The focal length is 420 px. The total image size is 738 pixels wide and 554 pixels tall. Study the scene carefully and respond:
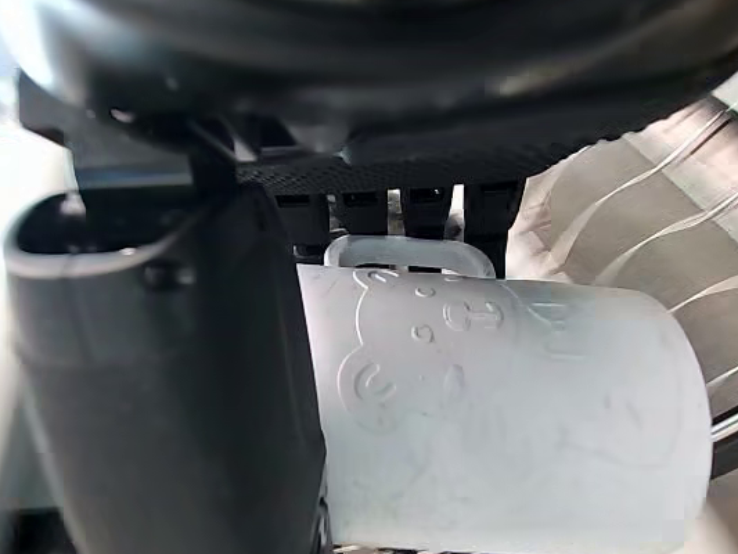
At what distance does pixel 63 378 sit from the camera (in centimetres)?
4.4

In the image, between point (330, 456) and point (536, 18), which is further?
point (330, 456)

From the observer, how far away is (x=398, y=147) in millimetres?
58

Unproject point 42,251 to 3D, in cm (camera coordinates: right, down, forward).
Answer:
(-3.4, -0.3, 4.5)

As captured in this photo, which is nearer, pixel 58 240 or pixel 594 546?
pixel 58 240

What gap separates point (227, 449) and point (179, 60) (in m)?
0.04

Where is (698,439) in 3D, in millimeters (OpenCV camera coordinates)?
(64, 32, 77)

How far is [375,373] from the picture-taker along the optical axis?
81mm

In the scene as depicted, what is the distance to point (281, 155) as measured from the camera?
0.07 meters

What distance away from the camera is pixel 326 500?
0.238 feet

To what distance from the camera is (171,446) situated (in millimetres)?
48

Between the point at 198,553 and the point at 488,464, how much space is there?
0.05 m

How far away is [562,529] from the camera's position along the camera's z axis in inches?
2.93

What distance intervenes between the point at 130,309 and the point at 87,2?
30 mm

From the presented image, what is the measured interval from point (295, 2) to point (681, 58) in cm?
4.3

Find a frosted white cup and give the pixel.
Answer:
(499,414)

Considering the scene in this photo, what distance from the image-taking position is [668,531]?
75 millimetres
